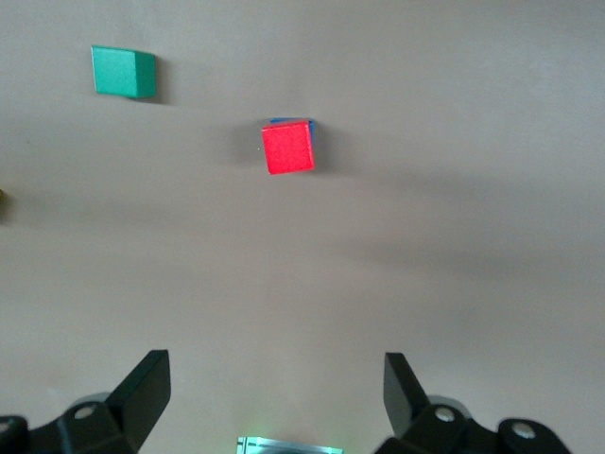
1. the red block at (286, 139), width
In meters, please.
0.049 meters
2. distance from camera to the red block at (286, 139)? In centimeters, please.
38.4 centimeters
